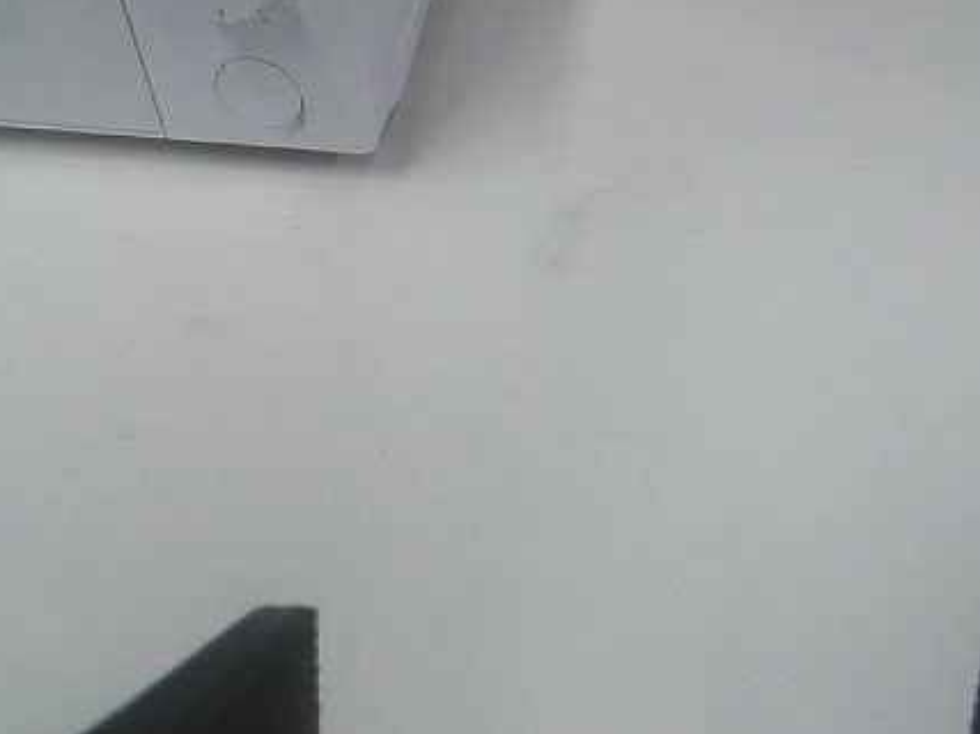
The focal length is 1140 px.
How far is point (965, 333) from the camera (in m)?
0.494
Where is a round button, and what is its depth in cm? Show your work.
Pixel: (260, 92)
Opposite edges: (219, 92), (299, 92)
Size in the image = 299 - 219 = 80 px
Real size ~ 3.5 cm
Depth = focal length * real size / size in the image = 1140 * 3.5 / 80 = 49.9 cm
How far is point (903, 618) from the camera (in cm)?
40.2
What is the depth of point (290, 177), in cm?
52.6
